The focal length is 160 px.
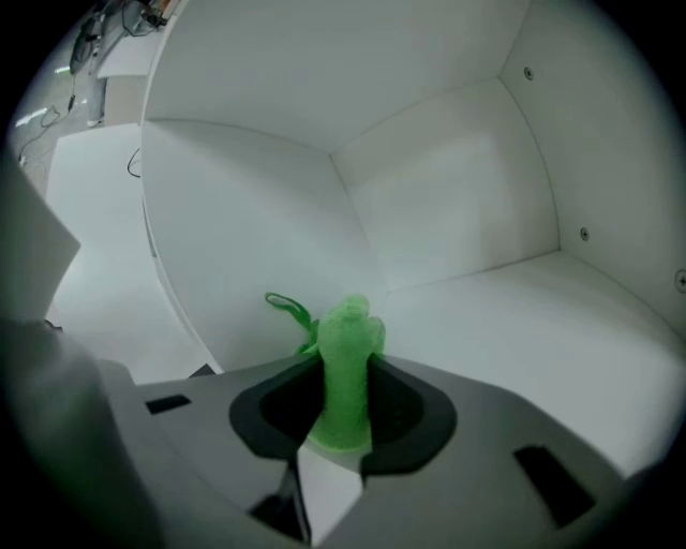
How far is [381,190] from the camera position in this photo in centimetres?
22.0

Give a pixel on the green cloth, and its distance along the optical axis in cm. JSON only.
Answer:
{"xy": [348, 323], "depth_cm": 10.2}

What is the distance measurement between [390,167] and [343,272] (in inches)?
6.45

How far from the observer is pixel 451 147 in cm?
15.6

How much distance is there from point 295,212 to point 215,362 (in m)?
0.133

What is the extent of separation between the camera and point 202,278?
73mm

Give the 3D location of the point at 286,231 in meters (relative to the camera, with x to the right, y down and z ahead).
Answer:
(-0.050, -0.036, 0.131)

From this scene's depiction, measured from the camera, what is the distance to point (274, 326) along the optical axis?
10.5cm

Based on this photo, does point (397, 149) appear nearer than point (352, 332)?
No

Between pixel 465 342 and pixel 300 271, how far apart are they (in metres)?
0.161

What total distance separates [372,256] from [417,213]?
0.094 metres

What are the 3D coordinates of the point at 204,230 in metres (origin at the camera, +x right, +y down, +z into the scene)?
(-0.084, -0.026, 0.077)

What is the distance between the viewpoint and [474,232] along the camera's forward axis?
18.6 centimetres

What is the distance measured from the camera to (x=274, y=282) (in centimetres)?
11.3

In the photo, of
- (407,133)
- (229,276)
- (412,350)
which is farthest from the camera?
(407,133)

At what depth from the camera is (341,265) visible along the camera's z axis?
18.4 centimetres

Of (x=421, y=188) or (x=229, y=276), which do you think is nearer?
(x=229, y=276)

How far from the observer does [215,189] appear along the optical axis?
8.4 centimetres
